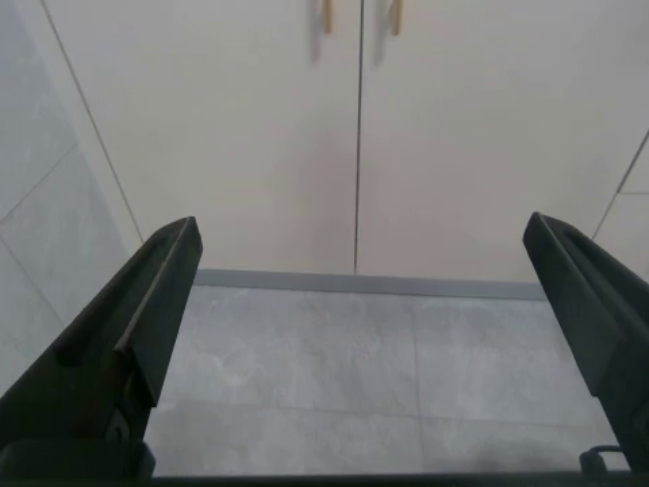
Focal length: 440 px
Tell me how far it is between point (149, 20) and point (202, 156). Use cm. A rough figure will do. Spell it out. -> Twenty centimetres.
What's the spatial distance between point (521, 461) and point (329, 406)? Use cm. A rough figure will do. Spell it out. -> Thirty-four centimetres.
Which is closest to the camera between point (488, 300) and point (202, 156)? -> Point (202, 156).
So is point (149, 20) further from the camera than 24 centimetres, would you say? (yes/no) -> Yes.
